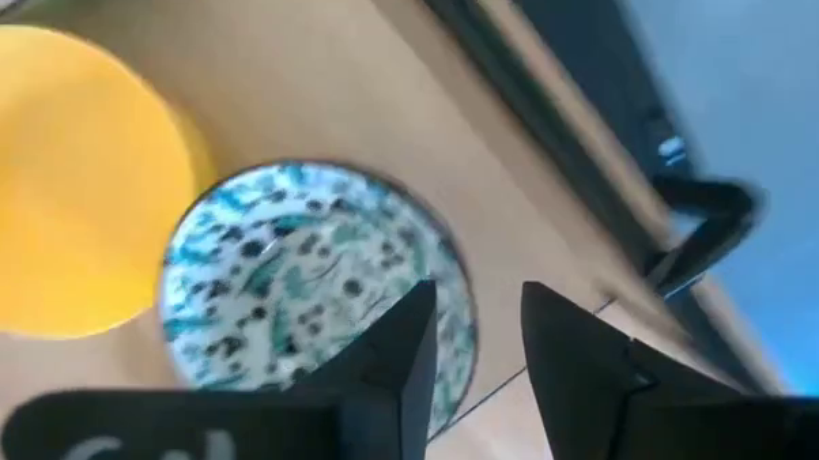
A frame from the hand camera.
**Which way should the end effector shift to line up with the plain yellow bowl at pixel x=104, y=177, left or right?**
Left

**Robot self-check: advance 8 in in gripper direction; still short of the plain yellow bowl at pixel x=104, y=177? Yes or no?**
No

